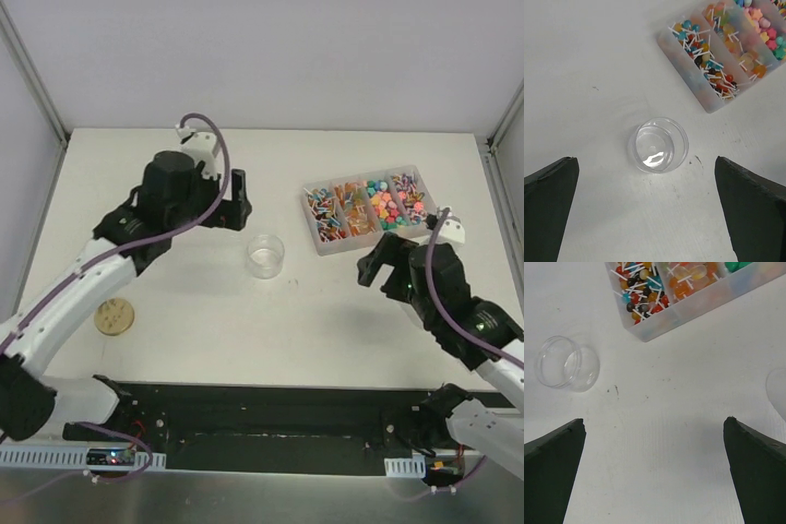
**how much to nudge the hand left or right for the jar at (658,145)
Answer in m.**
0.019 metres right

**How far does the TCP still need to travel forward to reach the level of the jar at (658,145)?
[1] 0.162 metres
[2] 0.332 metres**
1

